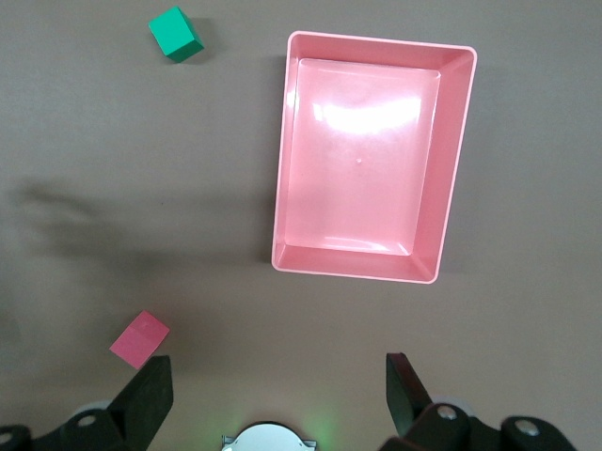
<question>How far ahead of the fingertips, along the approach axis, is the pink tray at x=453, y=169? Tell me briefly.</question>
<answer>336 millimetres from the fingertips.</answer>
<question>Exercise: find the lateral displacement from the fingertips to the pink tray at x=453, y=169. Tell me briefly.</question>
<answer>About 217 millimetres to the right, I think.</answer>
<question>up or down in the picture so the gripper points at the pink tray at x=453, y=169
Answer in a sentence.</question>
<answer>The answer is up.</answer>
